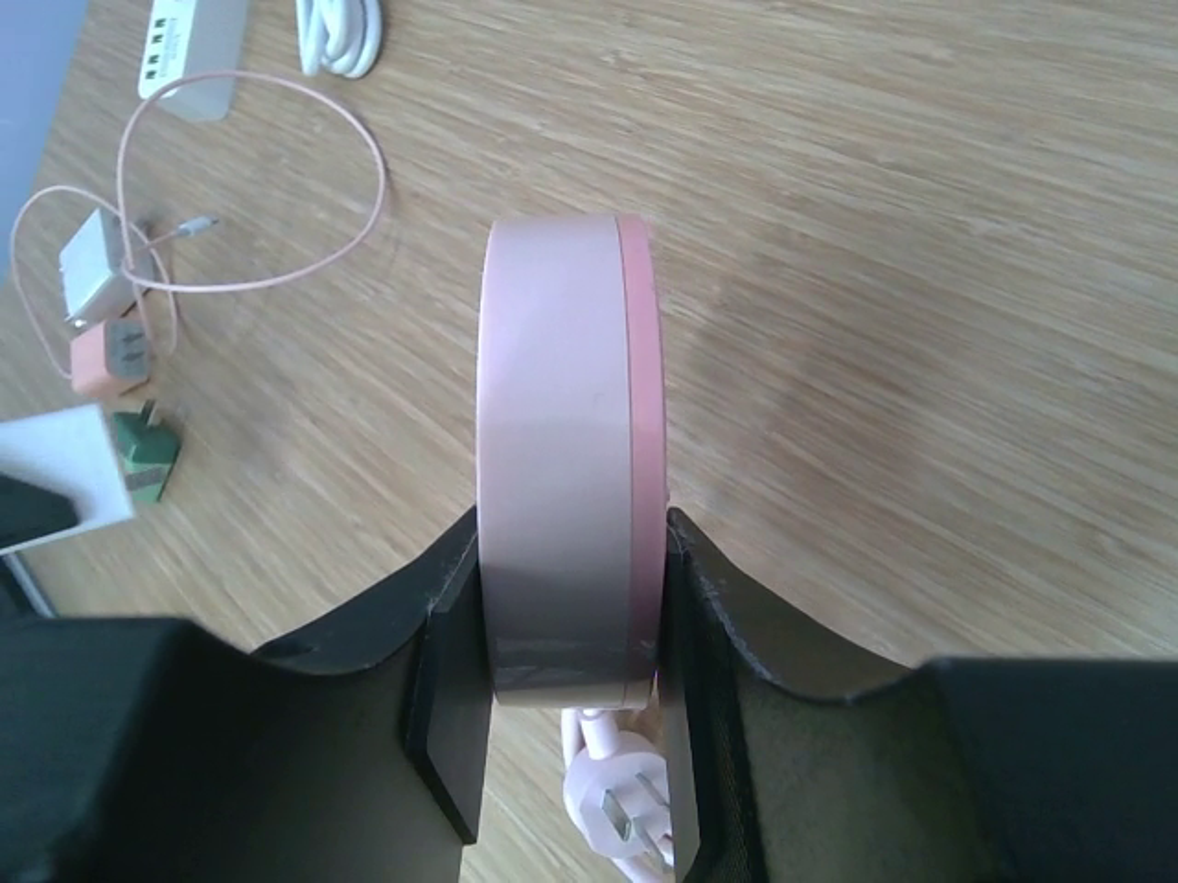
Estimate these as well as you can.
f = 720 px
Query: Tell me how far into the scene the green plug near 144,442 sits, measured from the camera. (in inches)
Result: 17 inches
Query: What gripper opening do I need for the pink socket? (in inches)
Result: 1 inch
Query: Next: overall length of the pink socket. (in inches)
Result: 3 inches
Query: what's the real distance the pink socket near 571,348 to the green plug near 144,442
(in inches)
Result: 16 inches
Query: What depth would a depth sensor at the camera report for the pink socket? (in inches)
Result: 4 inches
